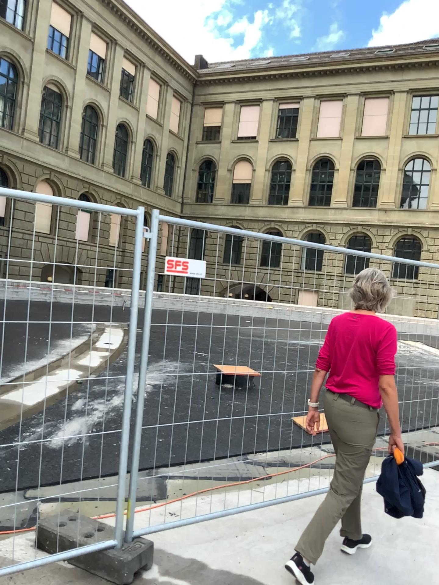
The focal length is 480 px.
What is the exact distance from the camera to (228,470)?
4.16 metres

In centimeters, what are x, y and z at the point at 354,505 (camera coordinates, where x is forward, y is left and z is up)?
(284, -79, -126)

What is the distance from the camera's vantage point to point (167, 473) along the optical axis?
3930 mm

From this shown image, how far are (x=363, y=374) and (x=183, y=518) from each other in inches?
59.7

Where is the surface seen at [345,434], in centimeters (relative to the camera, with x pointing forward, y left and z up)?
(273, -70, -81)

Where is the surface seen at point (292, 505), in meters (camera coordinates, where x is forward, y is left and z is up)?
(3.52, -0.52, -1.56)

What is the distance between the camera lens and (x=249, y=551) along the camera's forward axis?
2.93m

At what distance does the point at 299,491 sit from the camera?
3.79 meters

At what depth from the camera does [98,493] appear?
137 inches

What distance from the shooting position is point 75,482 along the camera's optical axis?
11.6 feet

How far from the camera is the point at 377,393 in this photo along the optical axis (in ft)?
8.88

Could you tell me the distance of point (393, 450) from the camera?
269 cm

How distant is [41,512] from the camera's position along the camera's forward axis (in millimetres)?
2896

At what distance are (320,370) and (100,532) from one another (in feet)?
5.25
